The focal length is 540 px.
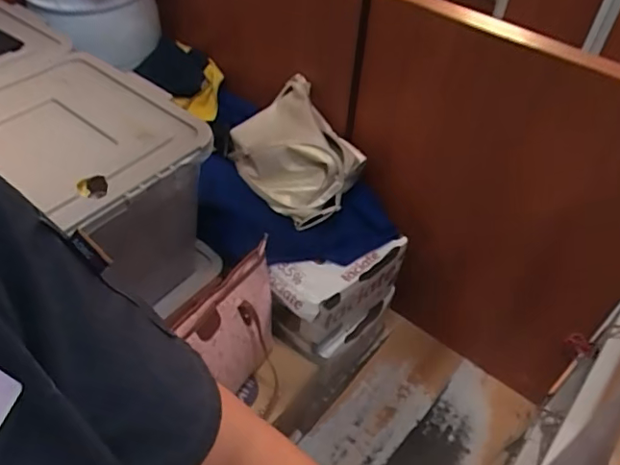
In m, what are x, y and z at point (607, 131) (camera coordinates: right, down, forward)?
(0.563, -0.192, 1.050)

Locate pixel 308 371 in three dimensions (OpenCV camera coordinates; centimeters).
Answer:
(-0.5, 33.5, 131.5)

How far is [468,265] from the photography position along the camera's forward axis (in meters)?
1.470

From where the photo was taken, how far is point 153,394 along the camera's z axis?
0.256 meters

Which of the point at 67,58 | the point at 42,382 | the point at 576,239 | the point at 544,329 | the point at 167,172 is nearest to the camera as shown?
the point at 42,382

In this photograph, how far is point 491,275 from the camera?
4.749 ft

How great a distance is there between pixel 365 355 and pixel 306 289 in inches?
16.38

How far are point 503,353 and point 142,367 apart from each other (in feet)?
4.591

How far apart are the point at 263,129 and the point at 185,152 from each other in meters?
0.357

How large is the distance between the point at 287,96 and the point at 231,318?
1.782 feet

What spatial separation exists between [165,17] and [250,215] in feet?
2.781

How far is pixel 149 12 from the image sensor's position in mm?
1320

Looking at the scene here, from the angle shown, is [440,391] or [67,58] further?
[440,391]

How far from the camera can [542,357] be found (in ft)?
4.679

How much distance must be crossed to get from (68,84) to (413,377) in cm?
107.6

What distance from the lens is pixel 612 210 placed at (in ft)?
3.757

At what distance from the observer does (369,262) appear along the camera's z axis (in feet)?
3.932

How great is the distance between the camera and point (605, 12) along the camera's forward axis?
1874mm

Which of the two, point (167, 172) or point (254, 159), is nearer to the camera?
point (167, 172)

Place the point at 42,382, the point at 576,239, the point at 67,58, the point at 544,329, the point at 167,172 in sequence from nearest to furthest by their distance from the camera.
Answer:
the point at 42,382
the point at 167,172
the point at 67,58
the point at 576,239
the point at 544,329

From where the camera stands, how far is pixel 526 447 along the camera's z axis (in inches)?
51.50

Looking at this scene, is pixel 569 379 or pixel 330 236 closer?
pixel 330 236

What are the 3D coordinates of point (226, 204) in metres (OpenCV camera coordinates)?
(-0.184, -0.062, 1.189)
